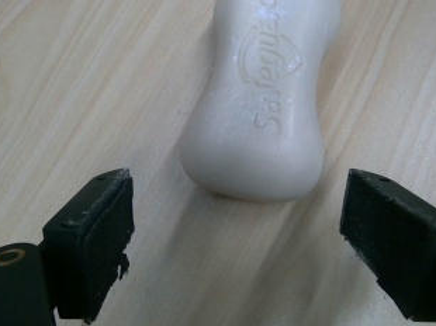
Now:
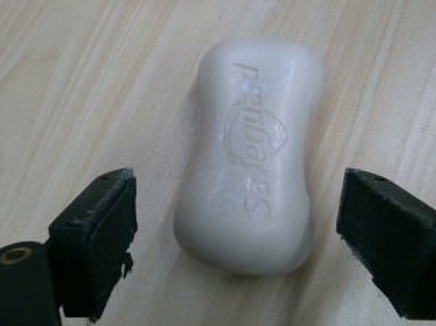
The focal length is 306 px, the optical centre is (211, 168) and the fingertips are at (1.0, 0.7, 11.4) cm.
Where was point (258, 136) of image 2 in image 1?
[273, 59]
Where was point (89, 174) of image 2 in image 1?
[97, 108]
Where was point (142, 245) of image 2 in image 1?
[147, 177]
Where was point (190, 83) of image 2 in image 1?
[205, 26]
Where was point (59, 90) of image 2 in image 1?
[73, 27]
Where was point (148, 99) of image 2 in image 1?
[161, 39]
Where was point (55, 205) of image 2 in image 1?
[61, 136]
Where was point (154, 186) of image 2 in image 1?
[162, 120]
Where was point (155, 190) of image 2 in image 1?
[163, 125]
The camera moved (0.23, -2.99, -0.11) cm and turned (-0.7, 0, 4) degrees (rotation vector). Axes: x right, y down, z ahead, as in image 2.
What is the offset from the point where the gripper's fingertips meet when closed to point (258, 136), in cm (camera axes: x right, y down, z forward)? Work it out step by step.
Match in image 1: (273, 59)
Lens distortion: small
Without the rotation = (273, 59) rotated by (0.7, 0, -4) degrees = (265, 51)
Disparity in y = 51 - 136 = -85 px
Pixels from centre = 51 - 168 = -117 px
Depth = (focal length × move down - pixels from centre × move ahead) / disparity = (306 × (-2.99) - (-117) × (-0.11)) / (-85) = (-914.94 - 12.87) / (-85) = -927.81 / (-85) = 10.9 cm
Right of the camera = (x - centre x) × depth / focal length = (258 - 211) × 10.9 / 306 = 1.7 cm
Down from the camera = (y - centre y) × depth / focal length = (136 - 168) × 10.9 / 306 = -1.1 cm
Offset = (right, down, depth) - fingertips = (1.7, -1.1, 10.9) - (1.0, 0.7, 11.4) = (0.7, -1.8, -0.5) cm
Is that point where the fingertips would close? no
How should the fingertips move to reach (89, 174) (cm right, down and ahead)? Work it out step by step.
Match in image 1: (97, 108)
Lens distortion: small
Without the rotation = (97, 108) rotated by (0.7, 0, -4) degrees = (93, 112)
Disparity in y = 112 - 174 = -62 px
Pixels from centre = 112 - 168 = -56 px
Depth = (focal length × move down - pixels from centre × move ahead) / disparity = (306 × (-2.99) - (-56) × (-0.11)) / (-62) = (-914.94 - 6.16) / (-62) = -921.1 / (-62) = 14.9 cm
Right of the camera = (x - centre x) × depth / focal length = (89 - 211) × 14.9 / 306 = -5.9 cm
Down from the camera = (y - centre y) × depth / focal length = (174 - 168) × 14.9 / 306 = 0.3 cm
Offset = (right, down, depth) - fingertips = (-5.9, 0.3, 14.9) - (1.0, 0.7, 11.4) = (-6.9, -0.4, 3.5) cm
Is that point where the fingertips would close? no
